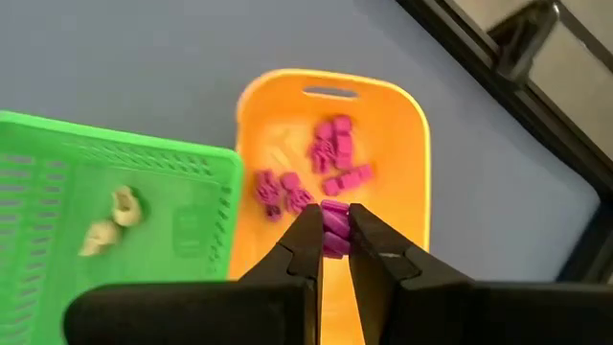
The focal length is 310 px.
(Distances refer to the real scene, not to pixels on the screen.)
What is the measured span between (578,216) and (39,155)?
37.6 cm

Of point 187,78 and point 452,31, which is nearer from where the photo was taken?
point 187,78

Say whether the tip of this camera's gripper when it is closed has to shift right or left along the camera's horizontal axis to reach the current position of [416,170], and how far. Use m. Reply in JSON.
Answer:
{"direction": "right", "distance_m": 0.052}

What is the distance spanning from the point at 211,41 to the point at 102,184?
114 millimetres

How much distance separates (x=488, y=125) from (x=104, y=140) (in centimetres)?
25.9

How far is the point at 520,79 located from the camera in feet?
0.75

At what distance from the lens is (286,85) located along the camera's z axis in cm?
16.7

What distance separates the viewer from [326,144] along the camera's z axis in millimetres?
207

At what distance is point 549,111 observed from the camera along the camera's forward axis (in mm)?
242

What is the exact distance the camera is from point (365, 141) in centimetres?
21.5

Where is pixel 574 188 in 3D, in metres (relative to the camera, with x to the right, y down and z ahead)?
(0.224, 0.015, 0.257)

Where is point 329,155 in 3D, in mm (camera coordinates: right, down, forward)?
(16, -10, 207)

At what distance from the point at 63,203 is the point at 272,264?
6.80 inches

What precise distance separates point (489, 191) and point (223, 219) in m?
0.20

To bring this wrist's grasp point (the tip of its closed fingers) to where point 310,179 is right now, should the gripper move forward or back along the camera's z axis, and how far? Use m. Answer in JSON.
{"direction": "forward", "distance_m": 0.103}

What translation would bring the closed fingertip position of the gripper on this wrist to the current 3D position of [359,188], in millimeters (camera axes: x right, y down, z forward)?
(27, -6, 106)

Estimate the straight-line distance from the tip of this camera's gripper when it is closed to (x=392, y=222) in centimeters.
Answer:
9.7

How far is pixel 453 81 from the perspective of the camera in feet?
0.80

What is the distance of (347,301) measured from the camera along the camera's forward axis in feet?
0.69

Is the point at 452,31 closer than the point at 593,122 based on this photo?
Yes

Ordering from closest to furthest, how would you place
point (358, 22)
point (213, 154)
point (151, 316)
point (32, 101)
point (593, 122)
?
point (151, 316) < point (213, 154) < point (32, 101) < point (358, 22) < point (593, 122)

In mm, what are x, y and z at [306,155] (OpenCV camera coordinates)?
(1, -10, 213)

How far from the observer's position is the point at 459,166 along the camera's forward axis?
9.41 inches

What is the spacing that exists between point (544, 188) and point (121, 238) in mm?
313

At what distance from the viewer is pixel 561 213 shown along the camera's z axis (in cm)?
25.4

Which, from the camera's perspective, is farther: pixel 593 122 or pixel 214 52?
pixel 593 122

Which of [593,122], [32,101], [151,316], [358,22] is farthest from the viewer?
[593,122]
